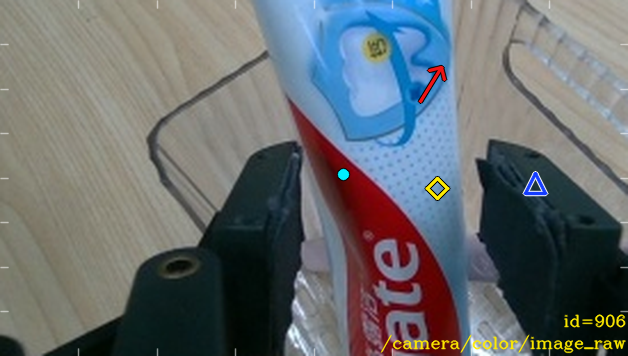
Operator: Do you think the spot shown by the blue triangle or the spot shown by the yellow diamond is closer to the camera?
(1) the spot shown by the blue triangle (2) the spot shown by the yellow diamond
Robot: 1
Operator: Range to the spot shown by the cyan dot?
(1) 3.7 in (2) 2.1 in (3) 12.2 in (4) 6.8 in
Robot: 1
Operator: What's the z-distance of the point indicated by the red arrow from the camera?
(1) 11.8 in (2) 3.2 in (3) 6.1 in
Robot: 2
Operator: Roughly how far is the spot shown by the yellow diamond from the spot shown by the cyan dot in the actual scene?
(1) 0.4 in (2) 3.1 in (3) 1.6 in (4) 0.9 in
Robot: 4
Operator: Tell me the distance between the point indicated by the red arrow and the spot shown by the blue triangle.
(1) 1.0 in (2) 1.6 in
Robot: 1
